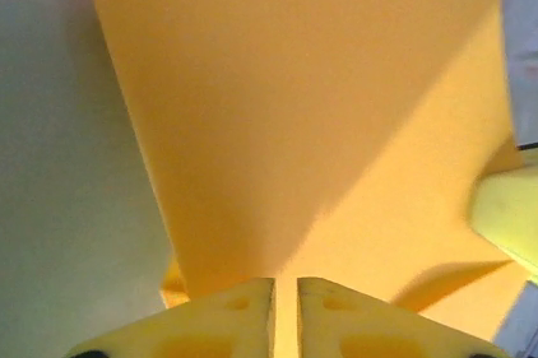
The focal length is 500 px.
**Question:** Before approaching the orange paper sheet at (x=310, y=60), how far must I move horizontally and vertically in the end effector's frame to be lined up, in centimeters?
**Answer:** 0.4 cm right; 3.7 cm up

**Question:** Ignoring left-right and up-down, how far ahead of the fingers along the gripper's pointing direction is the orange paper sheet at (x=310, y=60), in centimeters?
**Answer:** about 1.6 cm

